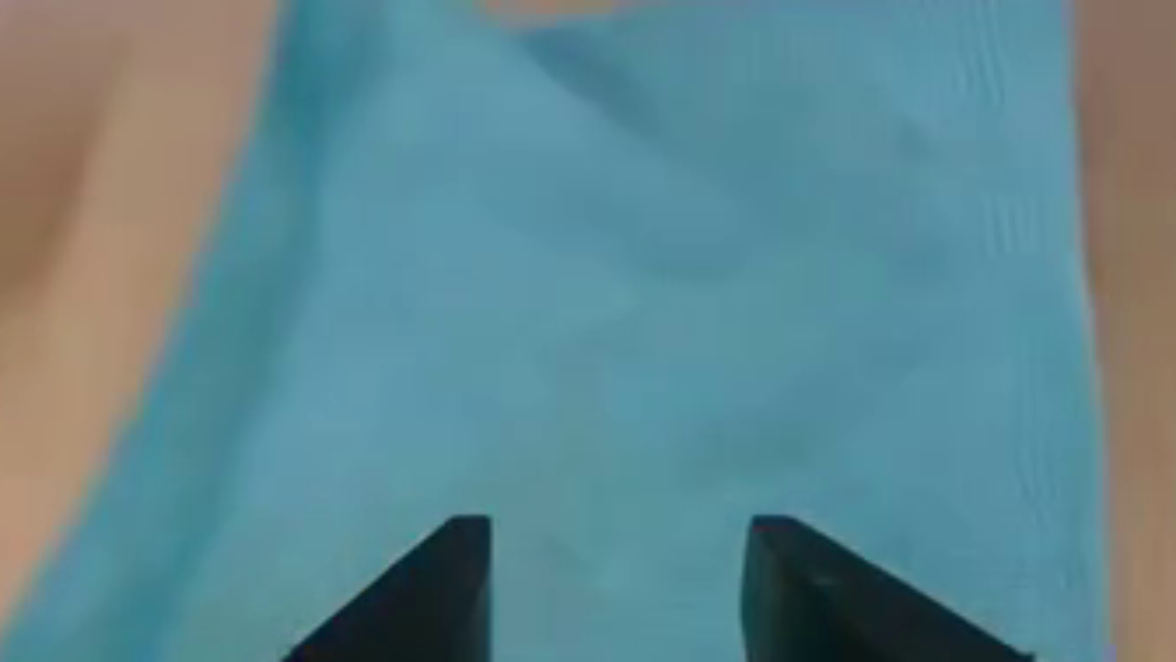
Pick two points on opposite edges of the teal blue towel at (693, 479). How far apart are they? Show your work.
Real span ≈ 16.8 cm
Edges: (94, 490), (1099, 473)
Apparent span = √((1099 − 94)² + (490 − 473)²) = 1005 px
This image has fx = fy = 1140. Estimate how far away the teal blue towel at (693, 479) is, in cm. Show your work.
Distance from the camera = focal length × real span / apparent span = 1140 × 16.8 / 1005 = 19.1 cm
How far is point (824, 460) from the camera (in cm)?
17.9
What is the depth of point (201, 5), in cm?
29.0
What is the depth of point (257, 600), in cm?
19.1
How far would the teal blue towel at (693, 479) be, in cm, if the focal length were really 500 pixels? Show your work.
Distance from the camera = focal length × real span / apparent span = 500 × 16.8 / 1005 = 8.4 cm
